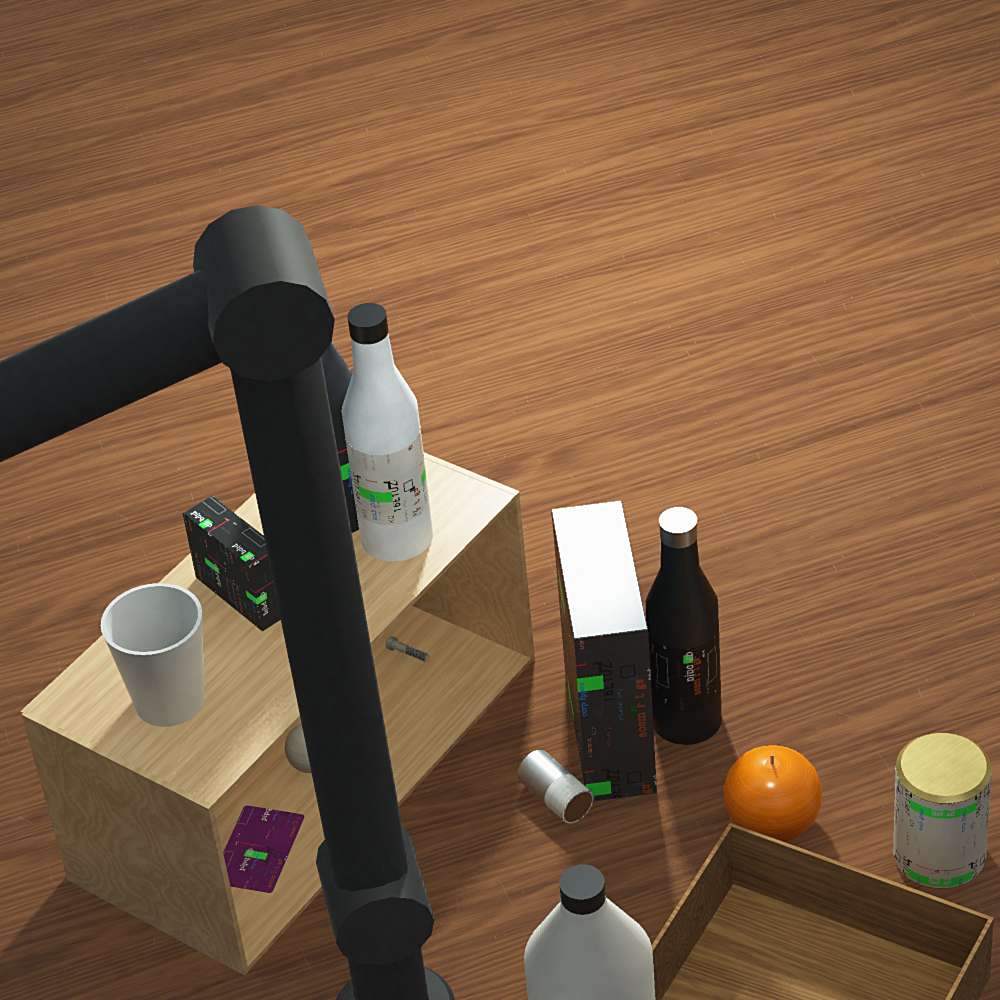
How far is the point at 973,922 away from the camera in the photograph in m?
2.096

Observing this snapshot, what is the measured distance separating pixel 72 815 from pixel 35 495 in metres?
0.520

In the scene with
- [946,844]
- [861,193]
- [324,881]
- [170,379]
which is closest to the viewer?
[170,379]

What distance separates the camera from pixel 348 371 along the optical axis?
86.37 inches

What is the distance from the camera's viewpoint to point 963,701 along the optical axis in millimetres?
2351

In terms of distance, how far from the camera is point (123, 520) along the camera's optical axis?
260.5 centimetres

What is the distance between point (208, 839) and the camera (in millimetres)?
2087

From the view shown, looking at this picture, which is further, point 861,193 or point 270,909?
point 861,193

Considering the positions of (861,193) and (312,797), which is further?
(861,193)

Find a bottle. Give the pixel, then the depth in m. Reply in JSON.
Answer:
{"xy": [384, 445], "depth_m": 2.161}

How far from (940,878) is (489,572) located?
47.1 centimetres

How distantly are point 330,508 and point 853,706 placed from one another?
759mm

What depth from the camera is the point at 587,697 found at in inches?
87.19

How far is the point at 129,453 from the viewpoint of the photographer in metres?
2.677

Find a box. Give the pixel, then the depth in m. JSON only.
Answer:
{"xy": [605, 650], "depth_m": 2.182}

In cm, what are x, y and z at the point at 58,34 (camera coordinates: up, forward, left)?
(54.9, 325.5, 52.0)

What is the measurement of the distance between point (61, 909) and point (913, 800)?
69.5 cm

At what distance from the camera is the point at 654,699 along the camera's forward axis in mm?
2324

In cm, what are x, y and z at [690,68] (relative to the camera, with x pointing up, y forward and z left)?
(48.4, 310.1, -21.4)
